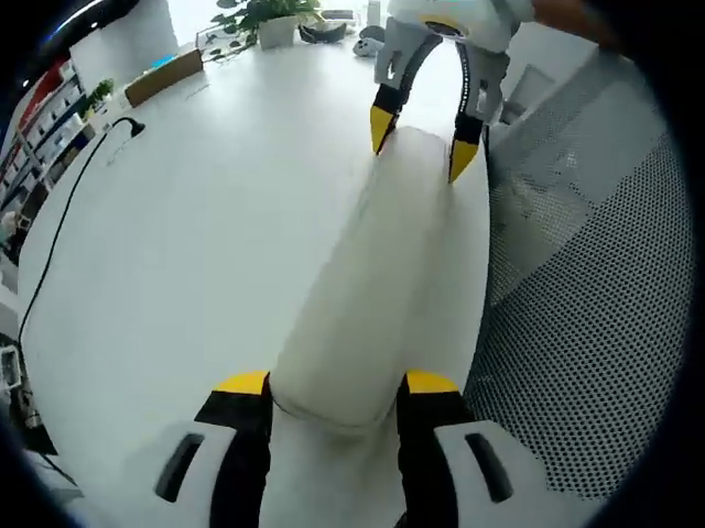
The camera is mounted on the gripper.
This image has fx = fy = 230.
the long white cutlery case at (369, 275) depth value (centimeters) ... 10.9
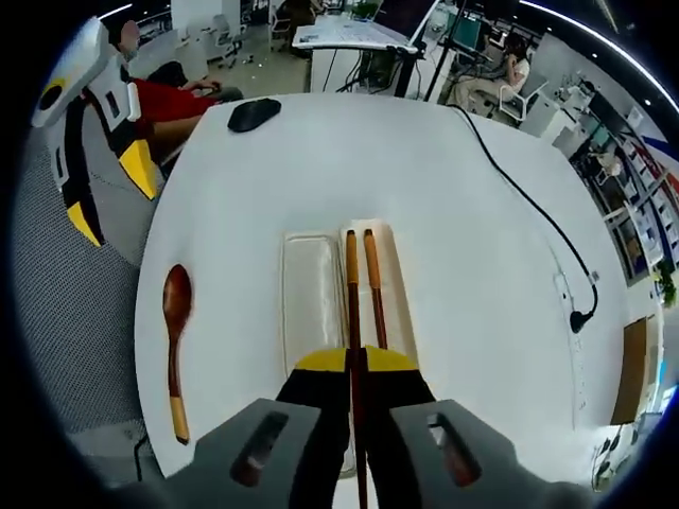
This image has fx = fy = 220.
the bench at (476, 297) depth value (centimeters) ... 21.6
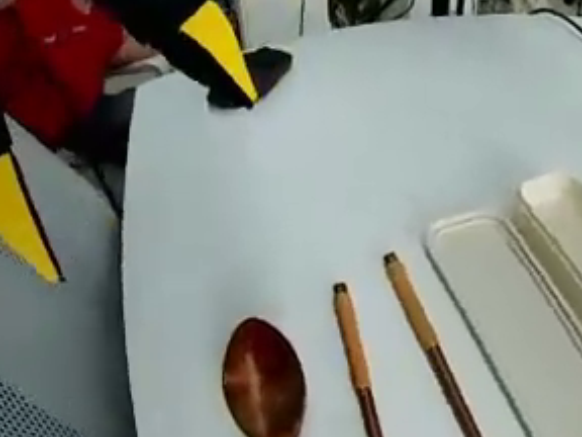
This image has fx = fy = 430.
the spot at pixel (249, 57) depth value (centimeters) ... 40.7
